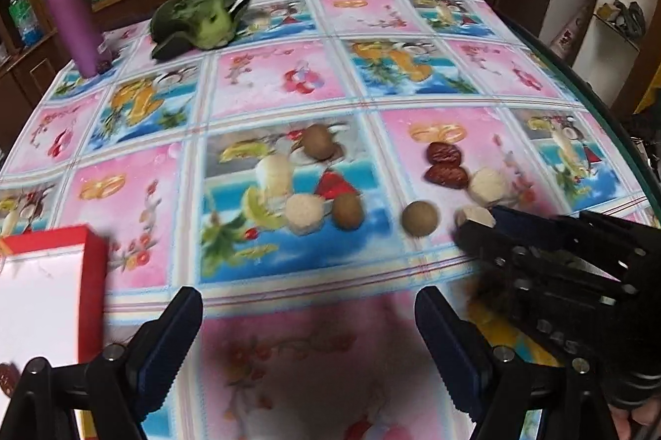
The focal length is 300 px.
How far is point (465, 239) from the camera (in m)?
0.160
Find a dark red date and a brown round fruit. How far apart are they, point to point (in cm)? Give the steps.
Dark red date: pixel (454, 178), depth ≈ 18.5 cm
Brown round fruit: pixel (347, 213), depth ≈ 16.8 cm
Offset in the image plane ≈ 7.9 cm
Depth offset = 18.5 − 16.8 = 1.7 cm
Straight-line distance = √(offset in the image plane² + depth offset²) = √(7.9² + 1.7²) = 8.1 cm
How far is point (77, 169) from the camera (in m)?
0.226
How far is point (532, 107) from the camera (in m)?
0.243
